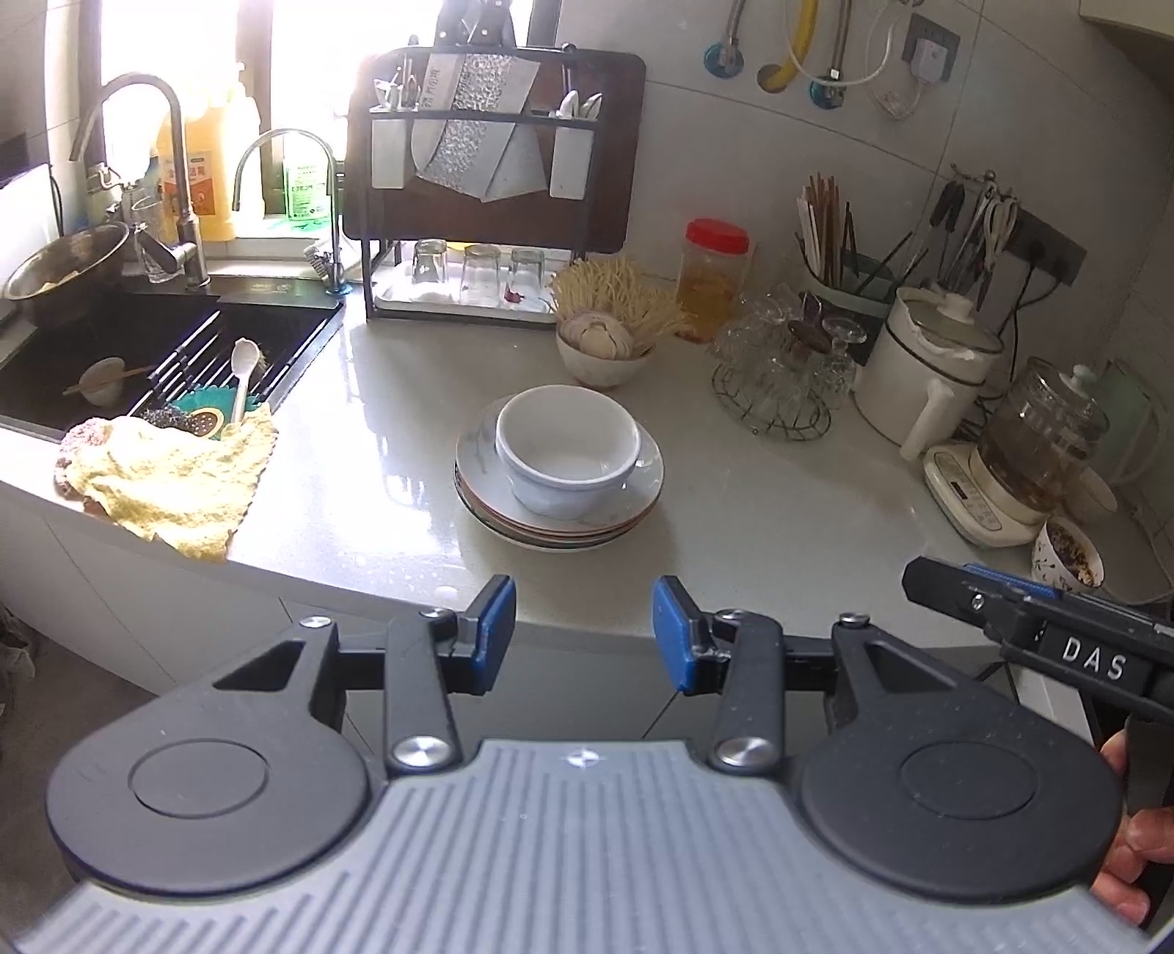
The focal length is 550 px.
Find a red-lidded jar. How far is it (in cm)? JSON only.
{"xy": [715, 260], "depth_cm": 72.6}
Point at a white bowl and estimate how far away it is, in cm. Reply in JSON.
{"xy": [569, 445], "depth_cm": 51.6}
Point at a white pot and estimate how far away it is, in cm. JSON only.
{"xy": [927, 369], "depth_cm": 60.7}
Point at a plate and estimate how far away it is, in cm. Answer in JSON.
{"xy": [478, 465], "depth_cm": 48.5}
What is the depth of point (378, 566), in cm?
43.4
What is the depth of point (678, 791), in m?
0.053
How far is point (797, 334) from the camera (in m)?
0.575
